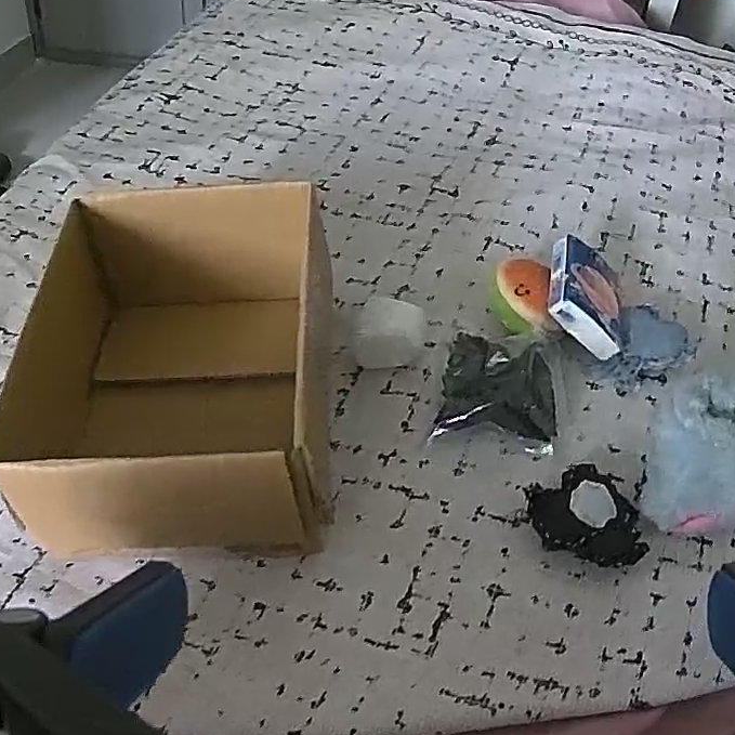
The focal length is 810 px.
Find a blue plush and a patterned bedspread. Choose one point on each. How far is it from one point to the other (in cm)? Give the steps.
Blue plush: pixel (720, 433), depth ≈ 38.7 cm
Patterned bedspread: pixel (456, 131), depth ≈ 67.8 cm
Gap in the image plane ≈ 27.3 cm
Depth gap = 67.8 - 38.7 = 29.1 cm
Total distance = sqrt(gap in the image plane^2 + depth gap^2) = sqrt(27.3^2 + 29.1^2) = 39.9 cm
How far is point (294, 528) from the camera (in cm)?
37.0
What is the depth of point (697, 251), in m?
0.58
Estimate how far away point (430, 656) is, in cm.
36.7
